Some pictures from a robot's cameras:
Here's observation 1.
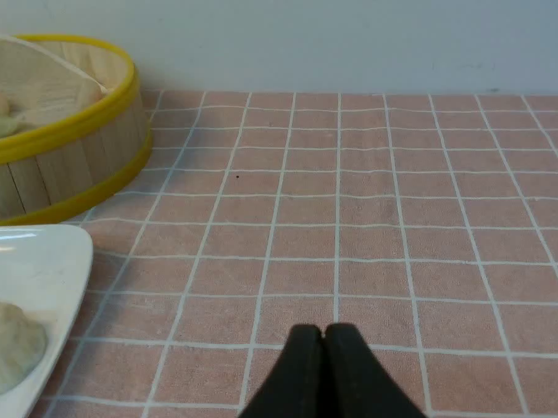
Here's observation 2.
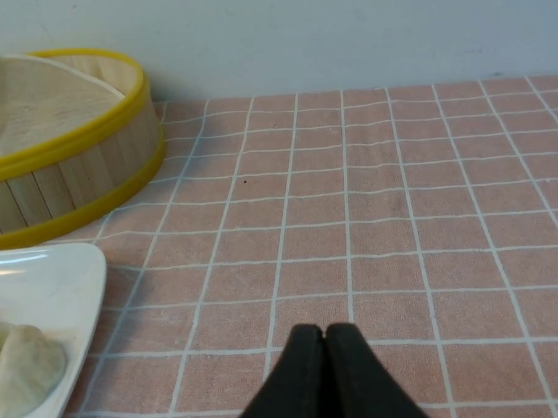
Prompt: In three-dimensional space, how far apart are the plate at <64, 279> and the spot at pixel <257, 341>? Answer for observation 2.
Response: 14.2 centimeters

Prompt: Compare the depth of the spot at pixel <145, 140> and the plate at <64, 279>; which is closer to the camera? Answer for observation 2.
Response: the plate at <64, 279>

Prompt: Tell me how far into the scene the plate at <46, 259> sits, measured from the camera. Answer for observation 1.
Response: 37.6 centimeters

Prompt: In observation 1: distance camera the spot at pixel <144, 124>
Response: 50.2 centimeters

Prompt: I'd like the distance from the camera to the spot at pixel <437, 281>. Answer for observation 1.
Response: 35.6 centimeters

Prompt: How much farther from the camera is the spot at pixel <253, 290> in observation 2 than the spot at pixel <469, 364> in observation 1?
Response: 6.4 centimeters

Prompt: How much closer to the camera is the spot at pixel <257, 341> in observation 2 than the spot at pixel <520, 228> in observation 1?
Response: 7.1 centimeters

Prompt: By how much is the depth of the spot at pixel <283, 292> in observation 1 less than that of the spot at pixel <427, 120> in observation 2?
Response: 17.1 centimeters

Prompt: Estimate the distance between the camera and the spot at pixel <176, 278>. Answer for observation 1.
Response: 37.3 centimeters

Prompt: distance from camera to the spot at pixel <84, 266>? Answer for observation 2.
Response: 37.4 centimeters

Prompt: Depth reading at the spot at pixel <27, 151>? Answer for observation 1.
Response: 39.7 centimeters

